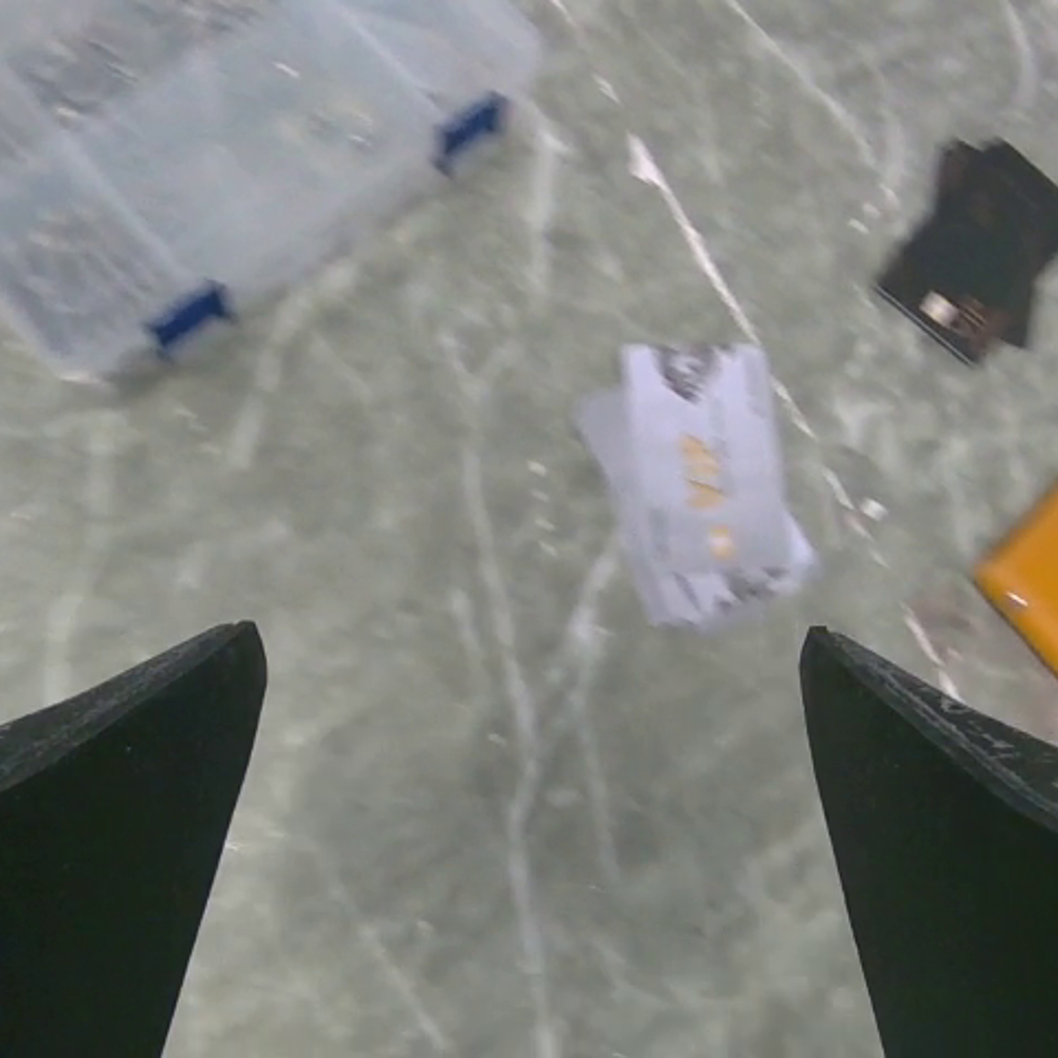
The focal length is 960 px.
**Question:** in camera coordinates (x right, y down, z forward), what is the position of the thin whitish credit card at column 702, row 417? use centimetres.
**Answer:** 4.9, -4.3, 34.6

